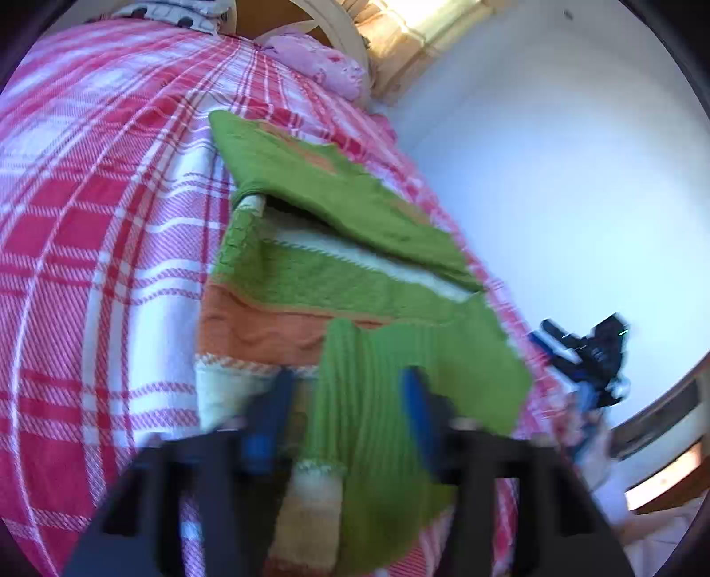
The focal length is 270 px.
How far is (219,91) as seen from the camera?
0.284 metres

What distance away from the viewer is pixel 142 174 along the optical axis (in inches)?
5.27

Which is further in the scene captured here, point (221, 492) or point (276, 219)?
point (276, 219)

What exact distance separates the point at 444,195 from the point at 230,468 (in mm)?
2026

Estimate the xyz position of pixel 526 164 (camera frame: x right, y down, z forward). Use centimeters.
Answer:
(114.2, -88.0, 128.0)

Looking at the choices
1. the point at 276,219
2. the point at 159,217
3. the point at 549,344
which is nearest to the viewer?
the point at 159,217

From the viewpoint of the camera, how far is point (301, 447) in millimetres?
101

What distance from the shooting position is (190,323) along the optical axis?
0.349 ft

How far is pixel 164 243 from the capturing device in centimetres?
12.6

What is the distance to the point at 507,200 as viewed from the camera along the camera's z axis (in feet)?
4.589

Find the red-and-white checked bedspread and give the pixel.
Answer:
(89, 231)

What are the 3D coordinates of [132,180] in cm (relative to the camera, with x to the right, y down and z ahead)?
(-14.3, -8.2, 12.5)

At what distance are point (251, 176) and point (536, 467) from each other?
0.199 m

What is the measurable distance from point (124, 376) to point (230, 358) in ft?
0.165

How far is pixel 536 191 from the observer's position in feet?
4.084

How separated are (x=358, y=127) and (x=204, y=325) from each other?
0.835m

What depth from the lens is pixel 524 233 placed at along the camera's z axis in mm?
1315

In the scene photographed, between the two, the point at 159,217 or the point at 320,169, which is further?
the point at 320,169
